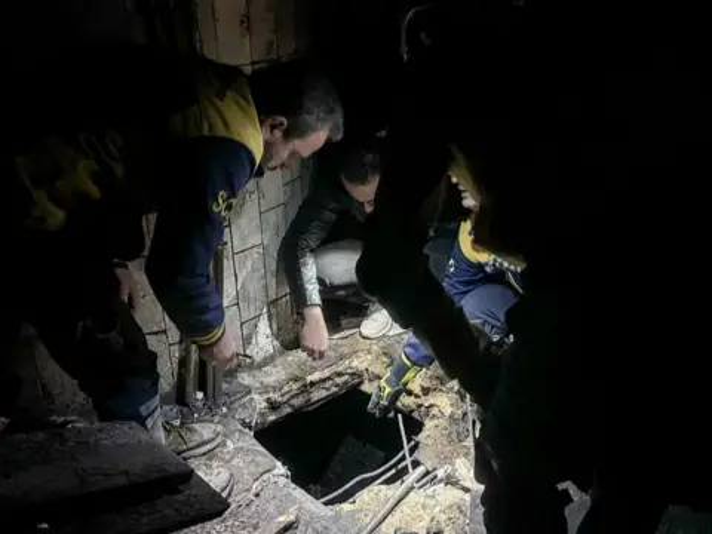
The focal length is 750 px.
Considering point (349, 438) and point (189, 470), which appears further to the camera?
point (349, 438)

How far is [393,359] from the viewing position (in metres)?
4.69

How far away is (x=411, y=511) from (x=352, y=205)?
166 cm

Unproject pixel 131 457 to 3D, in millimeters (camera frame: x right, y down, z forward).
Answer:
(-629, 534, 2082)

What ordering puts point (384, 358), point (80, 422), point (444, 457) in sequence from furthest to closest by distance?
1. point (384, 358)
2. point (444, 457)
3. point (80, 422)

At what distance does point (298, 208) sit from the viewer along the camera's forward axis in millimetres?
4337

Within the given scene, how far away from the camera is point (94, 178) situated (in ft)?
8.22

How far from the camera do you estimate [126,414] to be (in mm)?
3022

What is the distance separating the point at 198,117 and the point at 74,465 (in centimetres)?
114

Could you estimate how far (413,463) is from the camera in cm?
408

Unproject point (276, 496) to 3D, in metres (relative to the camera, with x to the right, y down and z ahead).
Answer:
(-0.37, 1.06, 3.45)

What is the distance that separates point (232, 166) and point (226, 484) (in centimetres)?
160

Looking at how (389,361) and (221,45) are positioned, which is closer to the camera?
(221,45)

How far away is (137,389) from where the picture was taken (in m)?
3.01

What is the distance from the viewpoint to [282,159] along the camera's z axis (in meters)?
2.89

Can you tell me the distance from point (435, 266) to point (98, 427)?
258 cm

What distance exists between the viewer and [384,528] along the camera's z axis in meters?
3.37

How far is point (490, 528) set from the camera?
1852 millimetres

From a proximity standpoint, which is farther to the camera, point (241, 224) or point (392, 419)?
point (392, 419)

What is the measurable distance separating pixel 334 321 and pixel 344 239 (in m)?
0.55

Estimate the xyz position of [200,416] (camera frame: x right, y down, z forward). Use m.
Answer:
(-0.82, 0.79, 3.97)

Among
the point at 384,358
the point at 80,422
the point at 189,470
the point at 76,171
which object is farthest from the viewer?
the point at 384,358

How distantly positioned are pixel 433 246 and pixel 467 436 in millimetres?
1128
